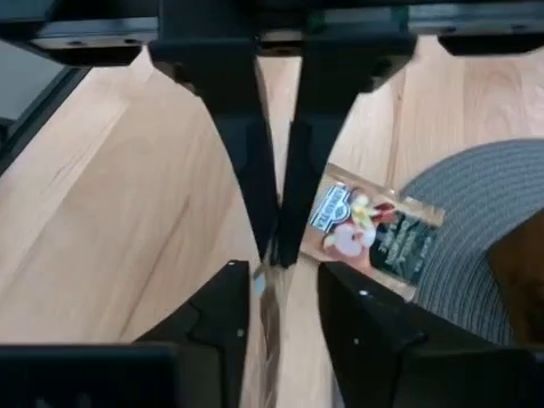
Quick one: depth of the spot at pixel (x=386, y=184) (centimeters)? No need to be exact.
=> 24 centimeters
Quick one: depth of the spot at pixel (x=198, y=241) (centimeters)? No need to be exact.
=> 20 centimeters
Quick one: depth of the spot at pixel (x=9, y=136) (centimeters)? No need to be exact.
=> 22 centimeters
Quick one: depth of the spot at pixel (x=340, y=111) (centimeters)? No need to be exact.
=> 10 centimeters
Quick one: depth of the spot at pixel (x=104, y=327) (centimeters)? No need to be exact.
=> 17 centimeters
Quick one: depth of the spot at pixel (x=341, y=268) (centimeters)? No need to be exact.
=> 10 centimeters
